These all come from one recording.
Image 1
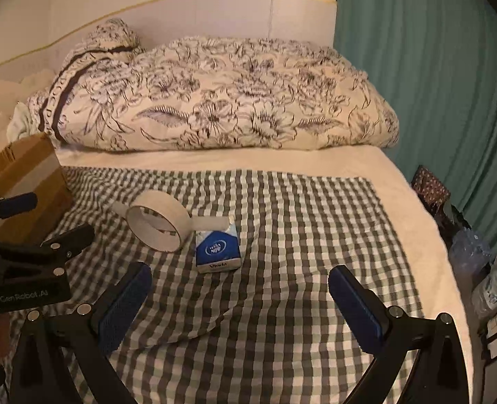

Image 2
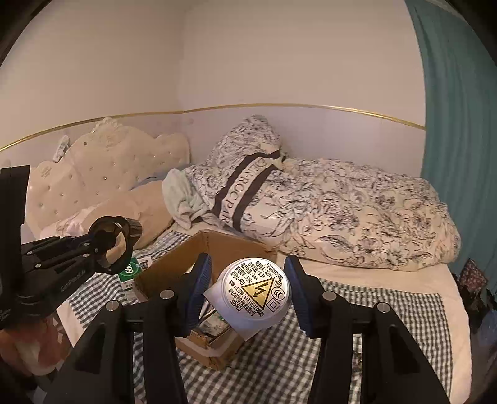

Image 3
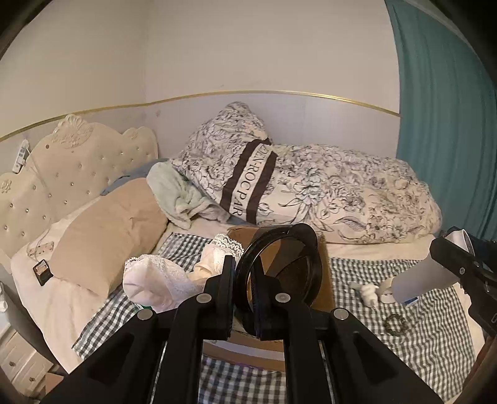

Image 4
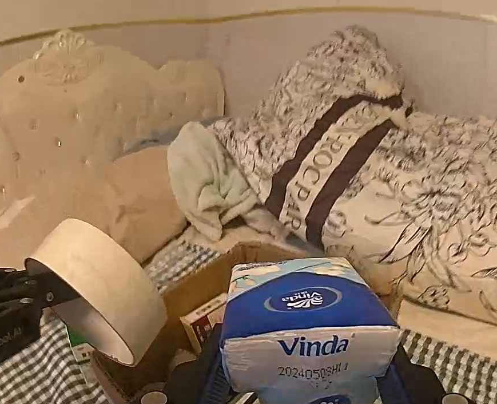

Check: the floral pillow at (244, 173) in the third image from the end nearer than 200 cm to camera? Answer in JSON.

{"value": true}

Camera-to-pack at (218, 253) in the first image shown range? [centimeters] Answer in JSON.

{"value_cm": 23.9}

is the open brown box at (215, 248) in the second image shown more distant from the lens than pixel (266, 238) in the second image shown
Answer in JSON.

{"value": false}

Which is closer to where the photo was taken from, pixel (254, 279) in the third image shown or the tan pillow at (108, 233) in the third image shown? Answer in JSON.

{"value": "pixel (254, 279) in the third image shown"}

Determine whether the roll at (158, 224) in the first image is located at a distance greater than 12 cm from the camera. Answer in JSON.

{"value": true}

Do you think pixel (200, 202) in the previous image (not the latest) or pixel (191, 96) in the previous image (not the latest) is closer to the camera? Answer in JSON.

{"value": "pixel (200, 202) in the previous image (not the latest)"}

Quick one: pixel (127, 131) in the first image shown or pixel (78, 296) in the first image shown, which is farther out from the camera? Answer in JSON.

{"value": "pixel (127, 131) in the first image shown"}

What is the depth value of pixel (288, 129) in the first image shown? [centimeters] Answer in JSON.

{"value_cm": 44.6}

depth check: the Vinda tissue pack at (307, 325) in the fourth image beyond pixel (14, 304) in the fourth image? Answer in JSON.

{"value": false}

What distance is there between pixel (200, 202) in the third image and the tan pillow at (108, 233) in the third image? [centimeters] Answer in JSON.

{"value_cm": 36.3}

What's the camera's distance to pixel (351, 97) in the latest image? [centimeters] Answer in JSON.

{"value_cm": 69.6}

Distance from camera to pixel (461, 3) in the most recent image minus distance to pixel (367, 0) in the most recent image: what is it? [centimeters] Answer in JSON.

{"value_cm": -23.8}

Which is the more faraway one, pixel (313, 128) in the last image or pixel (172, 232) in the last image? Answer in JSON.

{"value": "pixel (172, 232) in the last image"}

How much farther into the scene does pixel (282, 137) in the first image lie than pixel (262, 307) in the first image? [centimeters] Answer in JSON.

{"value_cm": 25.2}

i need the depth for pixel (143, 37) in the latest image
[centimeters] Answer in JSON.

{"value_cm": 148.1}

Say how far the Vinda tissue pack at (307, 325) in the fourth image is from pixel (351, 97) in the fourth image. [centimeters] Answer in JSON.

{"value_cm": 68.6}

